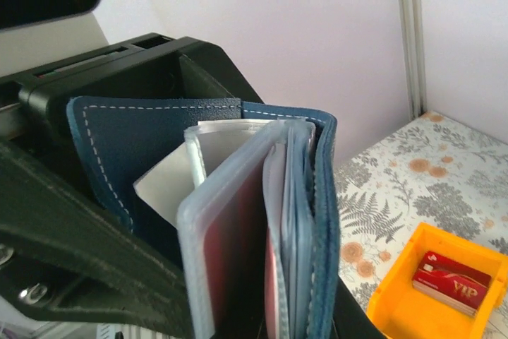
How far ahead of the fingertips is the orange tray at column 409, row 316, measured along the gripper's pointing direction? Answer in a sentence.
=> Projected onto the approach axis, the distance from the fingertips to the orange tray at column 409, row 316 comes to 23.3 cm.
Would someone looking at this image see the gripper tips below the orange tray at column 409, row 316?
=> No.
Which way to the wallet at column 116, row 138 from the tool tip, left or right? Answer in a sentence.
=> To bring the tool in line with the wallet at column 116, row 138, nudge it left.
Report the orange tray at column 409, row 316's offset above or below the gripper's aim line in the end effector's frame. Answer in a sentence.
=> The gripper's vertical error to the orange tray at column 409, row 316, expressed in its own frame, is 29.8 cm down.
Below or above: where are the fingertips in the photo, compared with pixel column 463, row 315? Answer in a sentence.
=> In the photo, the fingertips are above pixel column 463, row 315.
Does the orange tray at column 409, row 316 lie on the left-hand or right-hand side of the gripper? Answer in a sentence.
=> Compared with the jaws, the orange tray at column 409, row 316 is off to the right.
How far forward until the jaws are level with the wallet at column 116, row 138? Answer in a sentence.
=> The approach depth from the fingertips to the wallet at column 116, row 138 is about 1.2 cm.
